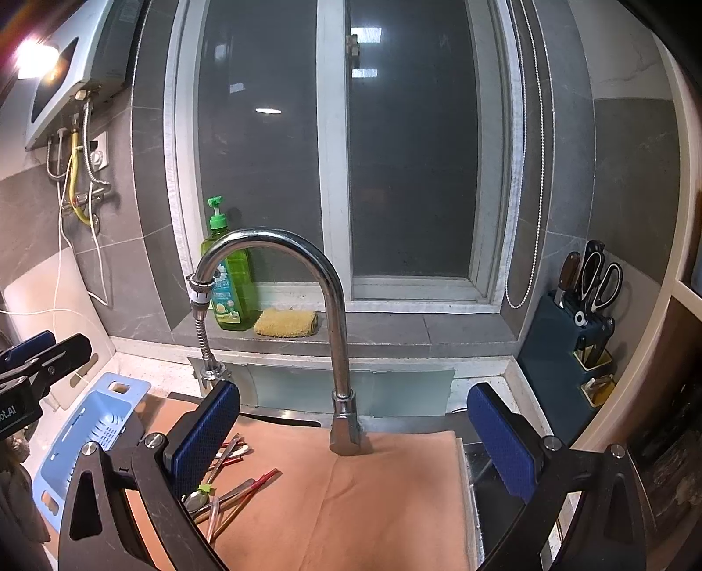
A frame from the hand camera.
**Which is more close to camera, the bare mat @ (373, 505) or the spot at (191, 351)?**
bare mat @ (373, 505)

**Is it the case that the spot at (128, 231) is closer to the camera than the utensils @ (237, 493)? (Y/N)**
N

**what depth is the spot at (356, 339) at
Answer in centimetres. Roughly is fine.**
54

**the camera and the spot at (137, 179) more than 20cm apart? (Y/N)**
Y

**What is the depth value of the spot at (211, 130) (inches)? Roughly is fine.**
18

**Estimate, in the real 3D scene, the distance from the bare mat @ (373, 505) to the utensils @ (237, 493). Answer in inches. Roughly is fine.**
7

